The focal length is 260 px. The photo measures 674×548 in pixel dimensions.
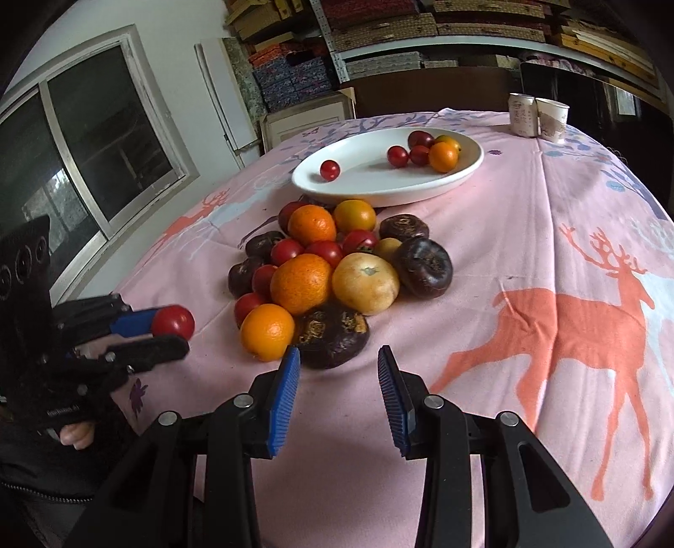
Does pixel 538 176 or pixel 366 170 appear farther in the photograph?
pixel 366 170

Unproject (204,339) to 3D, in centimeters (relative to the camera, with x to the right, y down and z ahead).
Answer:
(-11.4, 4.5, 19.7)

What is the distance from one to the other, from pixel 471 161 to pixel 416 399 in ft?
0.941

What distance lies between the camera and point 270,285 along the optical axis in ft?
0.573

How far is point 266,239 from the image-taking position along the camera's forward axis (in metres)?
0.252

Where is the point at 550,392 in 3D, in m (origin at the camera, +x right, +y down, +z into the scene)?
(0.111, 0.055, 0.094)

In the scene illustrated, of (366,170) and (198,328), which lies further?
(366,170)

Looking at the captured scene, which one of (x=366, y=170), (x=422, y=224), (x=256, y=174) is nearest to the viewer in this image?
(x=422, y=224)

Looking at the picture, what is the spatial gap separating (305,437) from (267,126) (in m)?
1.725

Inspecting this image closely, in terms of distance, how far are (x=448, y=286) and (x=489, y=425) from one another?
0.347 ft

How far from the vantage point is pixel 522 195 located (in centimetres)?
22.2

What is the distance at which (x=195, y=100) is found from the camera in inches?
40.15

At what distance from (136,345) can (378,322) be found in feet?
0.491

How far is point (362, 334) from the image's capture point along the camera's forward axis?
0.483 ft

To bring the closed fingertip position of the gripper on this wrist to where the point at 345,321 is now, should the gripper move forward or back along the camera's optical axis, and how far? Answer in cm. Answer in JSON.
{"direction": "forward", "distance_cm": 2.2}

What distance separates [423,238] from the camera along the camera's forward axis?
0.164 meters

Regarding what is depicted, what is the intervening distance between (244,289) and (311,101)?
4.757ft

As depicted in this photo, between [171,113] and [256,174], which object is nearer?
[256,174]

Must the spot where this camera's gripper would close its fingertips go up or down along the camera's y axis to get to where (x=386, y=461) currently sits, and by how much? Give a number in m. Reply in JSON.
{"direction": "down", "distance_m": 0.044}

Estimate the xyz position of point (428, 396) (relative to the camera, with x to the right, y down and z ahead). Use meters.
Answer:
(0.030, 0.037, 0.078)

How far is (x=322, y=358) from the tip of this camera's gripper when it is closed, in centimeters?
1.8

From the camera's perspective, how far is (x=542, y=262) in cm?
15.6

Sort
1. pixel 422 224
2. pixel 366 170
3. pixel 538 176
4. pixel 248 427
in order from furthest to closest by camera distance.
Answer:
pixel 366 170, pixel 538 176, pixel 422 224, pixel 248 427

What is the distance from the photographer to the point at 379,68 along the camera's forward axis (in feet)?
3.202

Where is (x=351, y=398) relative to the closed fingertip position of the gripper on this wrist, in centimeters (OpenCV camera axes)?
(0.5, 2.3, 0.2)

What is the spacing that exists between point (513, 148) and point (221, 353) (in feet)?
1.628

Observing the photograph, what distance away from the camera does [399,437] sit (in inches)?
2.86
